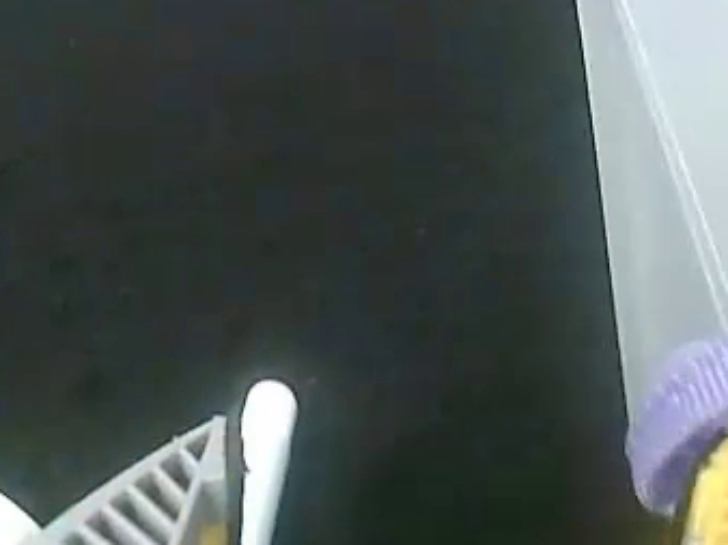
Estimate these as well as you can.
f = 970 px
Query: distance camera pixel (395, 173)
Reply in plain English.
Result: In camera coordinates, pixel (395, 173) has a depth of 11.4 in.
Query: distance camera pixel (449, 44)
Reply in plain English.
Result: In camera coordinates, pixel (449, 44) has a depth of 12.5 in.
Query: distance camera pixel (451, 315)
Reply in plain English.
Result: In camera coordinates, pixel (451, 315) has a depth of 10.1 in.
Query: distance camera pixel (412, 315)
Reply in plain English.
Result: In camera coordinates, pixel (412, 315) has a depth of 10.2 in.
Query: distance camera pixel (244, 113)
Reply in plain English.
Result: In camera coordinates, pixel (244, 113) has a depth of 12.2 in.
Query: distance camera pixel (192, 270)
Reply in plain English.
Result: In camera coordinates, pixel (192, 270) has a depth of 10.9 in.
